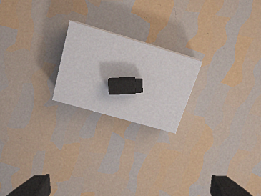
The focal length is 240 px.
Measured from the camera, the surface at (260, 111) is 43 centimeters away.
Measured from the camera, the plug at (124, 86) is 35 centimeters away.
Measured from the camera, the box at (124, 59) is 36 centimeters away.
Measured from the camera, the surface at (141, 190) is 47 centimeters away.
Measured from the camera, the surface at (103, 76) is 36 centimeters away.
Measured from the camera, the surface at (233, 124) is 43 centimeters away.
